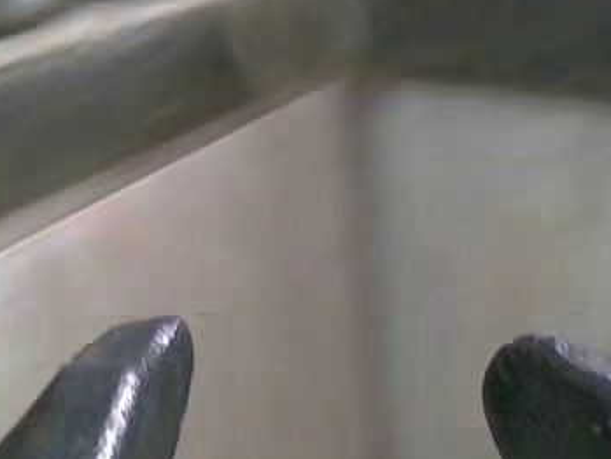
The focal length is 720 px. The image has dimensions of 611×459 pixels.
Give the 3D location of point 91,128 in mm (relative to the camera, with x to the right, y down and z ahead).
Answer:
(-139, -65, 469)

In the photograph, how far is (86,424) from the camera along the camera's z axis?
0.223ft

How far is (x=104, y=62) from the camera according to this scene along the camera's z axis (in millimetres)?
469

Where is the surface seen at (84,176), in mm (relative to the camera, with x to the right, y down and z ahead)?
(-146, -35, 473)

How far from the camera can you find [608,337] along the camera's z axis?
578mm

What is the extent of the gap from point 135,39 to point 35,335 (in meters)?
0.21

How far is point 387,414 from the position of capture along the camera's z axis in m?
0.79

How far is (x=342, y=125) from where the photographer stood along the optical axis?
62.5cm

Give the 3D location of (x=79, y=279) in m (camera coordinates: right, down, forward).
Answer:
(-0.154, 0.034, 0.483)

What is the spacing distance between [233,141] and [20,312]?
0.22 metres

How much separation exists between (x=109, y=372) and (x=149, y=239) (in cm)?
46.3

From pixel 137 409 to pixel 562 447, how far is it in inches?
1.88

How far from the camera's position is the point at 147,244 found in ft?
1.74

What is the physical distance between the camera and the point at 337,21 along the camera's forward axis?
1.866ft

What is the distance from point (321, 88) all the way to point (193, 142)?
0.476ft

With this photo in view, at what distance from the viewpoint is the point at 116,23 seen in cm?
47.7

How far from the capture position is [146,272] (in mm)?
533
